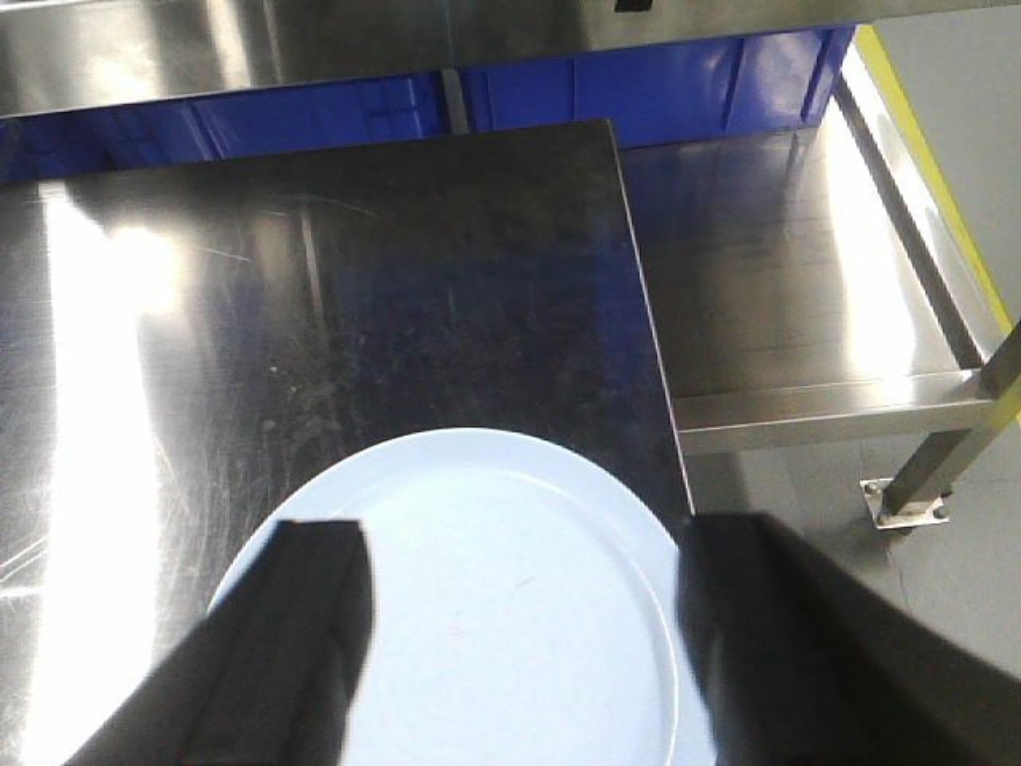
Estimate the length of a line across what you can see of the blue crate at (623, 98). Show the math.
True size ≈ 43.4 cm
Endpoints: (469, 115), (835, 75)
Size in the image = √((835 − 469)² + (115 − 75)²) = 368 px
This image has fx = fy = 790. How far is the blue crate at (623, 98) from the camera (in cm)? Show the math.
Depth = focal length × true size / size in the image = 790 × 43.4 / 368 = 93.2 cm
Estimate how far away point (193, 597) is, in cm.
31.8
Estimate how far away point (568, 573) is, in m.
0.308
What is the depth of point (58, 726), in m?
0.292
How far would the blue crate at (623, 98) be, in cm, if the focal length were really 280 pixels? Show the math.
Depth = focal length × true size / size in the image = 280 × 43.4 / 368 = 33.0 cm
